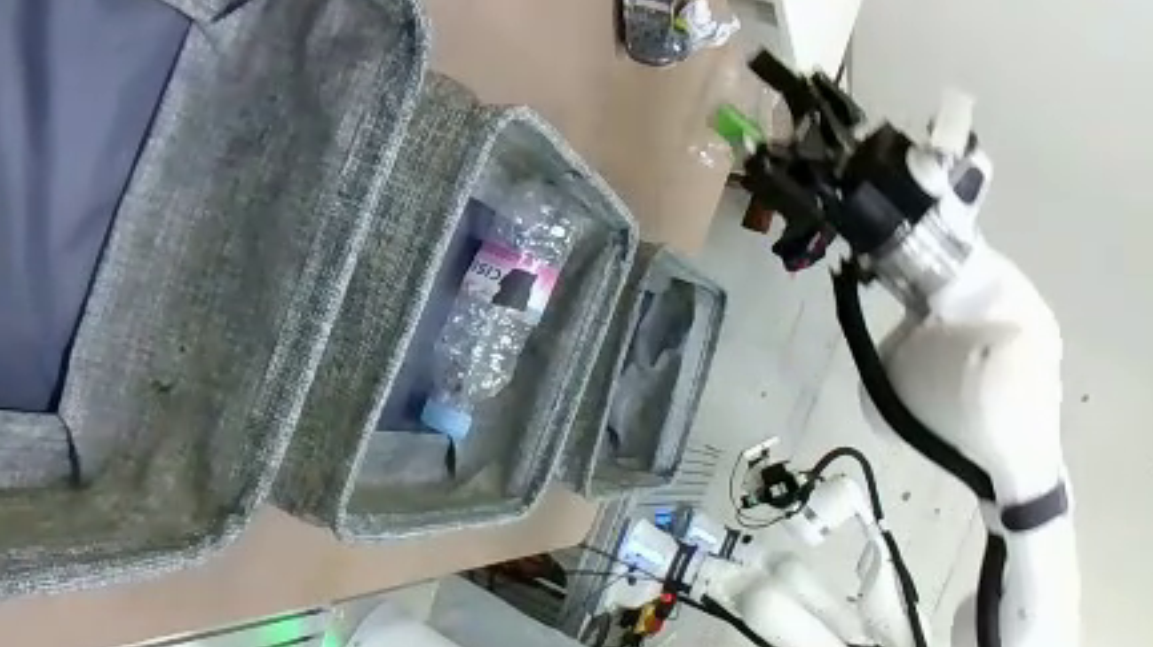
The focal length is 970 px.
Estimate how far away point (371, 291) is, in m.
0.42
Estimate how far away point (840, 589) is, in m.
2.20
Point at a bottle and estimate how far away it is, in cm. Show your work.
Position in the image: (523, 251)
Opposite edges: (460, 294), (533, 326)
Apparent span = sqrt((533 - 460)^2 + (326 - 294)^2) = 80 px
True span: about 5.0 cm
Depth = focal length * true span / apparent span = 970 * 5.0 / 80 = 60.6 cm
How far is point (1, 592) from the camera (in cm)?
24.7
